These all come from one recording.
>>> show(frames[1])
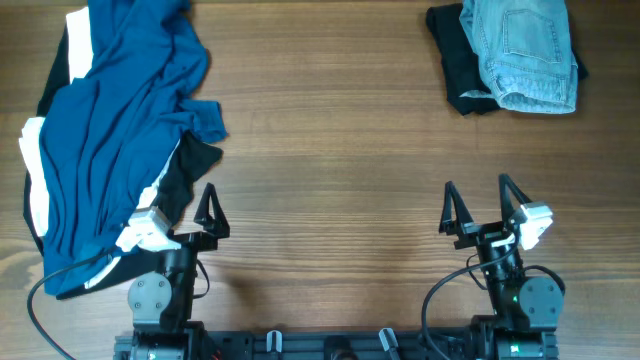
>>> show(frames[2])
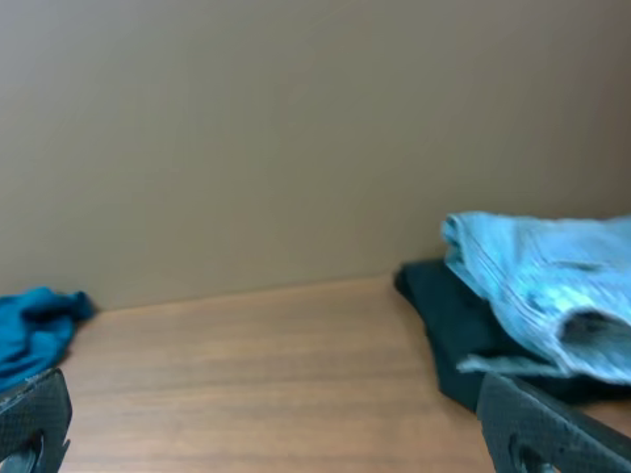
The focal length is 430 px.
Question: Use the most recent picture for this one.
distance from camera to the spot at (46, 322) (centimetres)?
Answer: Roughly 67.9 cm.

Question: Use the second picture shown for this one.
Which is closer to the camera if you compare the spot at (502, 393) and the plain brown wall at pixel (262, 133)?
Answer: The spot at (502, 393).

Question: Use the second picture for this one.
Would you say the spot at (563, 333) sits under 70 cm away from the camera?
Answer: Yes.

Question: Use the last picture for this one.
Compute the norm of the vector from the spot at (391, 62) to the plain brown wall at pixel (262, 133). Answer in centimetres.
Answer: Roughly 18.6 cm.

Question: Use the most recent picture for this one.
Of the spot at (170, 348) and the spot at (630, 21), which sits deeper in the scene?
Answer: The spot at (170, 348).

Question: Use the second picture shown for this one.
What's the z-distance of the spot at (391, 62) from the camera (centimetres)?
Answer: Roughly 51.8 cm.

